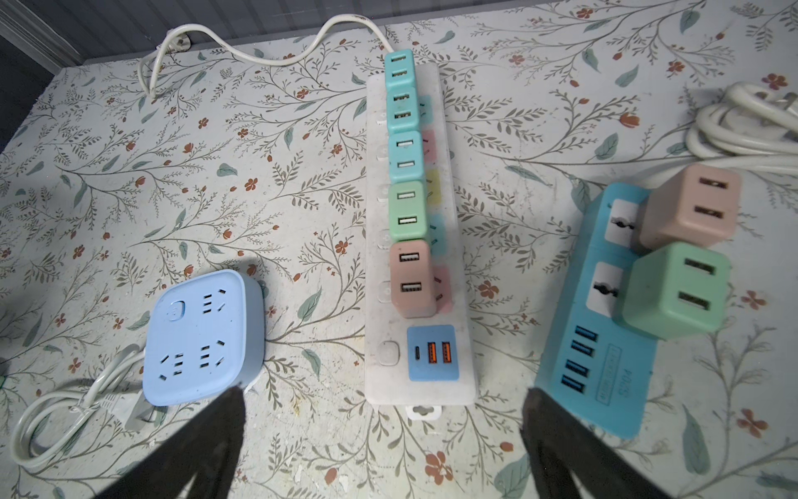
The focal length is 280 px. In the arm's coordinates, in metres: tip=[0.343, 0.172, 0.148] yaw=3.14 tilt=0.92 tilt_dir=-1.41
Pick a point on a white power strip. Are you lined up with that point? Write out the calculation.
White power strip: at (392, 389)
Where the gripper would land, going straight down: (413, 392)
Gap right in the image ≈ -0.015 m
Gap up in the image ≈ 0.002 m
Image right, in the arm's axes = (cos(yaw), sin(yaw)) = (cos(3.14), sin(3.14)) = (-1.000, 0.002)
Image up, in the arm's axes = (-sin(yaw), cos(yaw)) = (-0.002, -1.000)
Move = gap right * image right + gap up * image up = -0.015 * (-1.000, 0.002) + 0.002 * (-0.002, -1.000) = (0.015, -0.002) m
Target = tip + move = (0.343, 0.172) + (0.015, -0.002) = (0.358, 0.170) m
Length of the move = sqrt(0.015^2 + (-0.002)^2) = 0.015 m
Lined up (within 0.02 m)? 0.015 < 0.02, so yes
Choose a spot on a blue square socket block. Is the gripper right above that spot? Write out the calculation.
Blue square socket block: at (430, 340)
Where the gripper would land, going straight down: (413, 392)
Gap right in the image ≈ 0.014 m
Gap up in the image ≈ 0.031 m
Image right, in the arm's axes = (cos(yaw), sin(yaw)) = (cos(3.14), sin(3.14)) = (-1.000, 0.002)
Image up, in the arm's axes = (-sin(yaw), cos(yaw)) = (-0.002, -1.000)
Move = gap right * image right + gap up * image up = 0.014 * (-1.000, 0.002) + 0.031 * (-0.002, -1.000) = (-0.014, -0.031) m
Target = tip + move = (0.343, 0.172) + (-0.014, -0.031) = (0.329, 0.141) m
Length of the move = sqrt((-0.014)^2 + (-0.031)^2) = 0.034 m
Lined up (within 0.02 m)? 0.034 >= 0.02, so no
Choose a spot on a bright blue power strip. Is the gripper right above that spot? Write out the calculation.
Bright blue power strip: at (597, 361)
Where the gripper would land, going straight down: (413, 392)
Gap right in the image ≈ 0.116 m
Gap up in the image ≈ 0.016 m
Image right, in the arm's axes = (cos(yaw), sin(yaw)) = (cos(3.14), sin(3.14)) = (-1.000, 0.002)
Image up, in the arm's axes = (-sin(yaw), cos(yaw)) = (-0.002, -1.000)
Move = gap right * image right + gap up * image up = 0.116 * (-1.000, 0.002) + 0.016 * (-0.002, -1.000) = (-0.116, -0.016) m
Target = tip + move = (0.343, 0.172) + (-0.116, -0.016) = (0.227, 0.156) m
Length of the move = sqrt((-0.116)^2 + (-0.016)^2) = 0.117 m
Lined up (within 0.02 m)? 0.117 >= 0.02, so no
